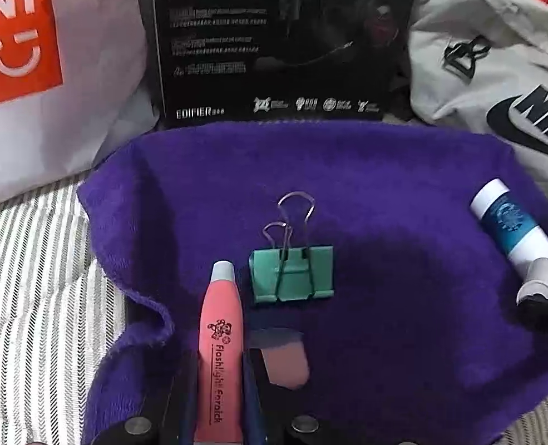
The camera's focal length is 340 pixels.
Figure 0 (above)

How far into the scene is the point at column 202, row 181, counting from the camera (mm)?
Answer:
211 mm.
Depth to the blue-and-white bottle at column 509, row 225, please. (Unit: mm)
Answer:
205 mm.
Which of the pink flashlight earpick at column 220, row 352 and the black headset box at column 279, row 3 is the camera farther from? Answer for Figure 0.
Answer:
The black headset box.
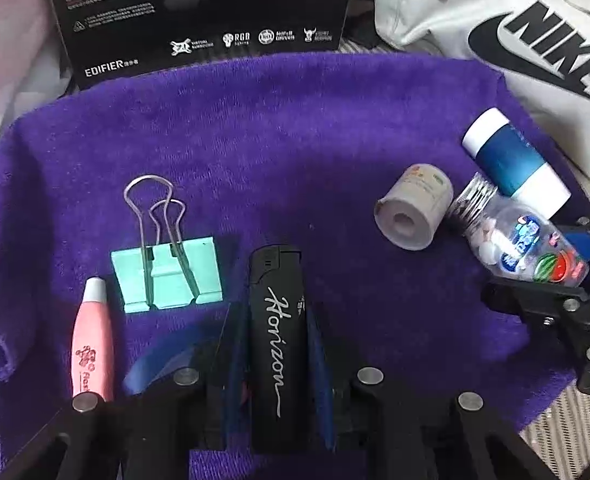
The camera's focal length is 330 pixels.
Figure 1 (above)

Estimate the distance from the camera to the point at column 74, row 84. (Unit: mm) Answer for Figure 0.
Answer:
163 mm.
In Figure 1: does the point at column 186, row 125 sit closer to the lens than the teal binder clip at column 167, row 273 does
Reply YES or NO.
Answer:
NO.
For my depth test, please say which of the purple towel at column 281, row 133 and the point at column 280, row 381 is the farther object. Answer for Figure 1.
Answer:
The purple towel at column 281, row 133.
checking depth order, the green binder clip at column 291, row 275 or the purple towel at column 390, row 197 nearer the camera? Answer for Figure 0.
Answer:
The green binder clip.
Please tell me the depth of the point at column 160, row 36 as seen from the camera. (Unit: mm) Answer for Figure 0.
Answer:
210 mm.
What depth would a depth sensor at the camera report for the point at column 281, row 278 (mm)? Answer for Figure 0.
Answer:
166 mm.
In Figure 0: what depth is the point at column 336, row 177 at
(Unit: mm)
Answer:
241 mm.
